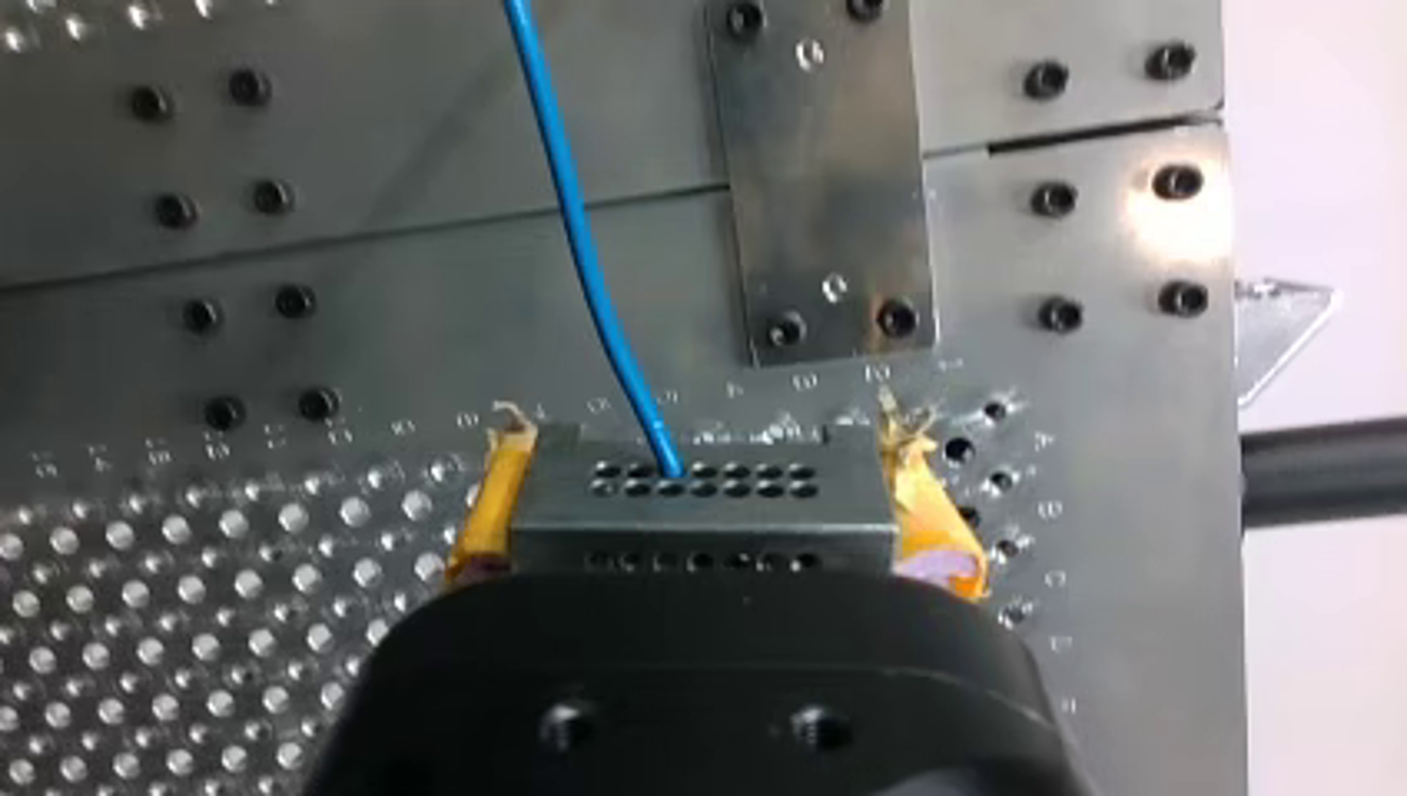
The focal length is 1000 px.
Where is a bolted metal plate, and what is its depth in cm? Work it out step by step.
Location: (814, 67)
Opposite edges: (730, 184), (919, 167)
Span in the image = √((919 - 730)² + (184 - 167)²) = 190 px
Real span ≈ 5.1 cm
Depth = focal length · real span / span in the image = 1000 · 5.1 / 190 = 26.8 cm
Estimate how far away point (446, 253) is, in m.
0.287
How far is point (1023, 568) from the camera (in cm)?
30.3
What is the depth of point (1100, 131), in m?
0.274
